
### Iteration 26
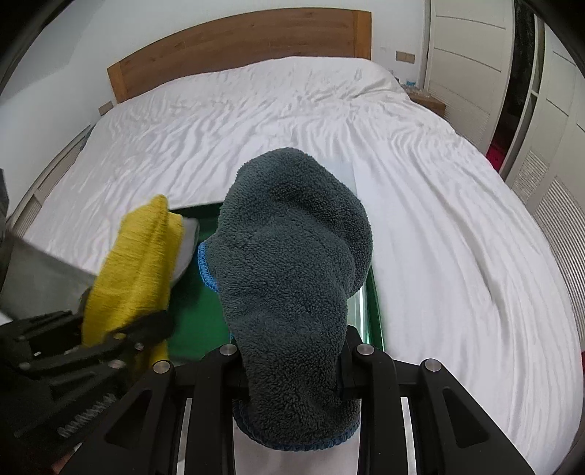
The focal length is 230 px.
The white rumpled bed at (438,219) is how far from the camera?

about 33.8 cm

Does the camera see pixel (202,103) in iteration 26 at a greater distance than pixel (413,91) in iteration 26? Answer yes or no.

no


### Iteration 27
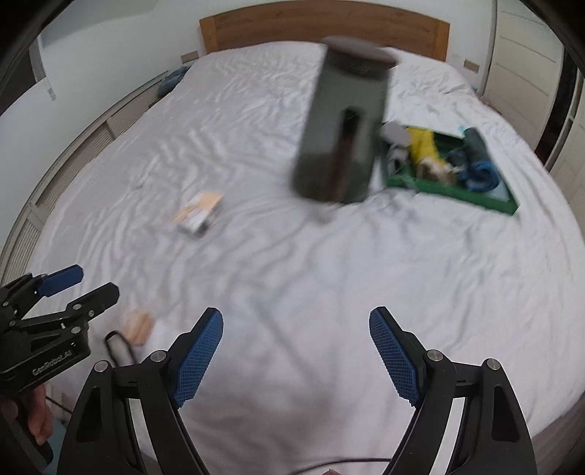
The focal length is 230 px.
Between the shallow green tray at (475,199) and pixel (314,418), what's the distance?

about 33.4 cm

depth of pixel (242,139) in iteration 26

about 54.8 cm

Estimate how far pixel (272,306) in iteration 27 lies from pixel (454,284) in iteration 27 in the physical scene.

about 18.0 cm

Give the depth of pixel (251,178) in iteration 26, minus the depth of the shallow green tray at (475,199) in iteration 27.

-17.3 cm

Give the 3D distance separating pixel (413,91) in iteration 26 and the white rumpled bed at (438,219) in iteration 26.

about 167.3 cm

